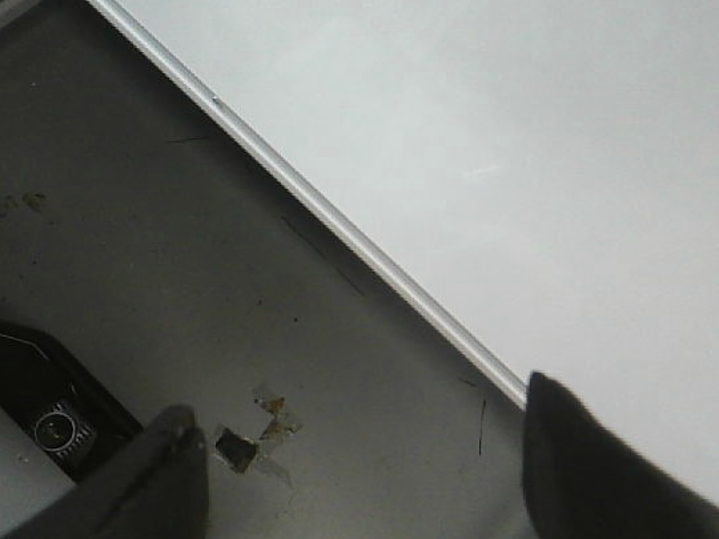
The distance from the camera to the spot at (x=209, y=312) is 43 inches.
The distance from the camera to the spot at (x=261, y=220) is 45 inches.
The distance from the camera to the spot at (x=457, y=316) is 18 inches.
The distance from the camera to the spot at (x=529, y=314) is 16 inches.
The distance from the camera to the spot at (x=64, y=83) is 45 inches.
